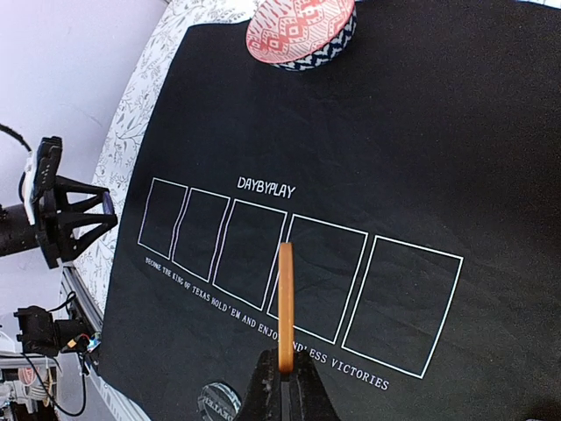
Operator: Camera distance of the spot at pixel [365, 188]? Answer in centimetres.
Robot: 23.6 cm
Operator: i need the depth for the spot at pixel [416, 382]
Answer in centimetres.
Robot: 18.3 cm
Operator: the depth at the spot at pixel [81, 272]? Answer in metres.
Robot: 0.533 m
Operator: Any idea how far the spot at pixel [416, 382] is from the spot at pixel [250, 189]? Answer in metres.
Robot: 0.235 m
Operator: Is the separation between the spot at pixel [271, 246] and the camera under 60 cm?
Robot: yes
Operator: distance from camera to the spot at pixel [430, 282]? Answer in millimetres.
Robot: 194 mm
